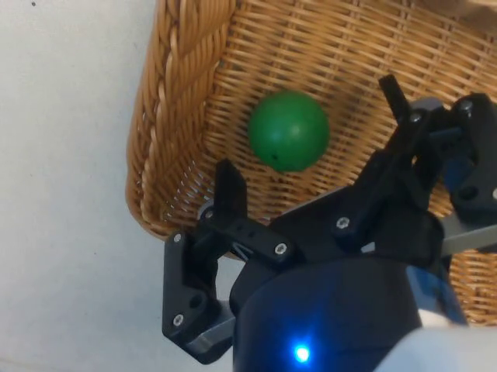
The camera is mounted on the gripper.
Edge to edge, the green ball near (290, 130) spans 1.8 inches.
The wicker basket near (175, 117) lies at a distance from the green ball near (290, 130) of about 2.4 inches.
